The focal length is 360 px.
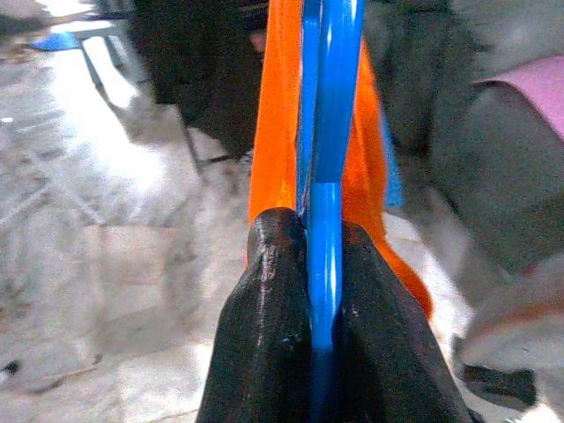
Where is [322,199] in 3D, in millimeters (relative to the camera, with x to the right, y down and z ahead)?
(7, -2, 68)

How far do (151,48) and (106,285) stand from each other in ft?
2.10

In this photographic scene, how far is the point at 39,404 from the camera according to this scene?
80.5cm

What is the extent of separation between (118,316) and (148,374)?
0.613 feet

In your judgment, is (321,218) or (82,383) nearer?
(321,218)

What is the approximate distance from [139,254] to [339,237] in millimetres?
1098

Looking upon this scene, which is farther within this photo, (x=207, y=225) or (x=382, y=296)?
(x=207, y=225)

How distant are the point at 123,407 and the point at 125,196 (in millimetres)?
694

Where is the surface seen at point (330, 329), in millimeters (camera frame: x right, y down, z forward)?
(8, 20, 62)

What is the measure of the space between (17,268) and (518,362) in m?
1.26

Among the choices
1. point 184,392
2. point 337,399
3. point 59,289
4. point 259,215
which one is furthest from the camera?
point 59,289

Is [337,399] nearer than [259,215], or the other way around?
[337,399]

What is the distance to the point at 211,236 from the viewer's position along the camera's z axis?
1.09 meters

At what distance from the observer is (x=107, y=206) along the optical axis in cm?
121.8

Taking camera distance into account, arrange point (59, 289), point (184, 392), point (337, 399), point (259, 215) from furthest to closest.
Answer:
point (59, 289) → point (184, 392) → point (259, 215) → point (337, 399)

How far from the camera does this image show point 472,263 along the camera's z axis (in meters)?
0.91

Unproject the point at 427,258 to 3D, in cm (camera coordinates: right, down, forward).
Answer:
(37.2, 12.3, 93.9)

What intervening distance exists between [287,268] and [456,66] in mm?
931

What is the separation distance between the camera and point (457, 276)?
89.2 centimetres

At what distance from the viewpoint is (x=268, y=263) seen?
2.69 inches

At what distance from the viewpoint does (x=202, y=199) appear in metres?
1.20

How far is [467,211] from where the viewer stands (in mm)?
891

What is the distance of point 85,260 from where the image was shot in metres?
1.06
